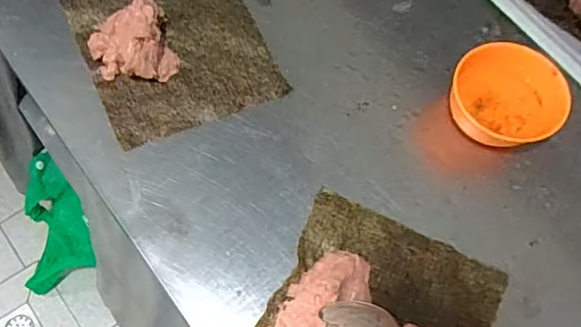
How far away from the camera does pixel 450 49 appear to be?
0.615m

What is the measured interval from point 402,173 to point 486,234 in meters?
0.096

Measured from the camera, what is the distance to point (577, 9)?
2.203 feet

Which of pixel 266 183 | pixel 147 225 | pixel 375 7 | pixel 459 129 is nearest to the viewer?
pixel 147 225

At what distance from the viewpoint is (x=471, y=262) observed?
507 millimetres

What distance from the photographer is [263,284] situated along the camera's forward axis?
45.7 cm

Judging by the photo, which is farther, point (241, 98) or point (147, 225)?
point (241, 98)

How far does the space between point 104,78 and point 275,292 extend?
276mm

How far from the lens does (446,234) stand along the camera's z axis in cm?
52.2

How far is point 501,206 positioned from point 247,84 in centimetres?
27.8

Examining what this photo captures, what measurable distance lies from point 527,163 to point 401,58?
16.5 centimetres

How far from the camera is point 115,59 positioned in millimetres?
514

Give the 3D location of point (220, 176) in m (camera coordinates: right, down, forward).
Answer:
(-0.071, 0.014, 0.505)

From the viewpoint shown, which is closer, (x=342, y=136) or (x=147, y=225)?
(x=147, y=225)

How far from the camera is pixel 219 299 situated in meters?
0.446

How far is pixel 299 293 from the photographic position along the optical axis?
44.5cm

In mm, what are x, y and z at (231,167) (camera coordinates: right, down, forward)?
(-61, 4, 511)

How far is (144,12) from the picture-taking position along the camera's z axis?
52.1cm

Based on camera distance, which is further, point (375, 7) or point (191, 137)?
point (375, 7)

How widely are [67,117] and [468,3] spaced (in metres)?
0.458

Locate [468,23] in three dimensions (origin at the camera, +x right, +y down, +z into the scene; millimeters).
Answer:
(185, -148, 636)

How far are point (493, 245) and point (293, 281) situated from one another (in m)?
0.197

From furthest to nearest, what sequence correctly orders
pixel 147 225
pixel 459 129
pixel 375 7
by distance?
pixel 375 7 > pixel 459 129 > pixel 147 225
